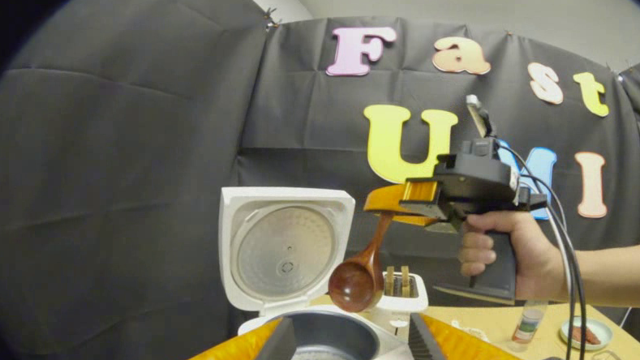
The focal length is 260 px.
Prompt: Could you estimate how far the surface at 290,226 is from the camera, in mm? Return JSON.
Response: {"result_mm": 450}

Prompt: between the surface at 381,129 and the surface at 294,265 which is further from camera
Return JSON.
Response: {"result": "surface at 381,129"}

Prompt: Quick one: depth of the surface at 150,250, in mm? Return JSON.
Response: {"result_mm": 692}

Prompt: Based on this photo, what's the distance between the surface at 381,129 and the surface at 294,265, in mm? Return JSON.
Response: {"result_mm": 693}

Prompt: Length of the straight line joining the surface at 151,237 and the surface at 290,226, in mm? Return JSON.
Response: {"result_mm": 575}

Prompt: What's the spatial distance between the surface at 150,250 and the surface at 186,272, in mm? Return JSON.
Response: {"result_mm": 183}

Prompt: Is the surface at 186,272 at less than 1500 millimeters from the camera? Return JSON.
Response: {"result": true}

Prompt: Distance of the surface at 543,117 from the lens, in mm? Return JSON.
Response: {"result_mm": 760}

